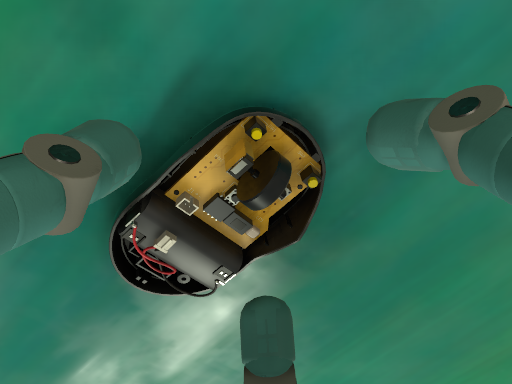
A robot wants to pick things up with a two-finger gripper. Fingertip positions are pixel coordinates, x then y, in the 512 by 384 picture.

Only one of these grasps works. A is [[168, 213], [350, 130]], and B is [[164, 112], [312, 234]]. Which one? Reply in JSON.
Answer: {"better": "B", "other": "finger_hits_object"}

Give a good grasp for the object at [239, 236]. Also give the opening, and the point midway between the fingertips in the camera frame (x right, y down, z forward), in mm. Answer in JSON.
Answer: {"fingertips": [[127, 154], [283, 256]], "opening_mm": 85, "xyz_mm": [-18, 8, 195]}

